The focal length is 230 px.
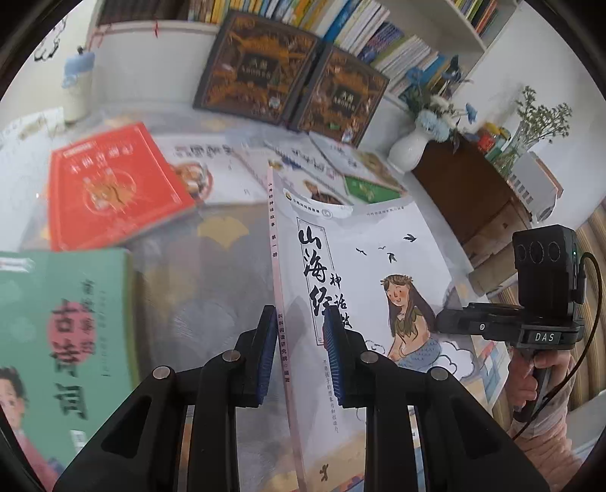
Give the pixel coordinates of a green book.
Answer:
(57, 325)

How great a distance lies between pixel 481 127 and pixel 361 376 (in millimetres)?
1049

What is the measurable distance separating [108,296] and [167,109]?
399 millimetres

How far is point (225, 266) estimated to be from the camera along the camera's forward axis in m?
0.210

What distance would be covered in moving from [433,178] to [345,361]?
29.56 inches

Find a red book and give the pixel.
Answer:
(113,189)

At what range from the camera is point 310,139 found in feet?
1.517

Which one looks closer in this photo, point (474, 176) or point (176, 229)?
point (176, 229)

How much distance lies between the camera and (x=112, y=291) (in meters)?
0.123

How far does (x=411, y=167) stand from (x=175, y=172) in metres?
0.622

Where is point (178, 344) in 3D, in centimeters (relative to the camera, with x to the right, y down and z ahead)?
(-9.4, 7.1, 15.2)

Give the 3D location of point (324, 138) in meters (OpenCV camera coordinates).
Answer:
(0.053, -0.263, 0.488)

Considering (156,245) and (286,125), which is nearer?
(156,245)

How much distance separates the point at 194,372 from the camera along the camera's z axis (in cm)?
7.0

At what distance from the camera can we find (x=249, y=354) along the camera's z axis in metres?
0.082

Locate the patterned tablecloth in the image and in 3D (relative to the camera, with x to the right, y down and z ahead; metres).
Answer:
[212,280], at (-0.078, 0.024, 0.196)

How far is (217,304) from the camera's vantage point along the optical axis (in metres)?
0.186

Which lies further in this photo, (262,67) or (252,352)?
(262,67)

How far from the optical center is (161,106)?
13.36 inches

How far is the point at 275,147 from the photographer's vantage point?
0.368m

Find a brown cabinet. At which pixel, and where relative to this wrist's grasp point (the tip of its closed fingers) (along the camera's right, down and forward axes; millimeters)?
[470, 197], offset (497, -198, 408)

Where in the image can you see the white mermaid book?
(363, 273)
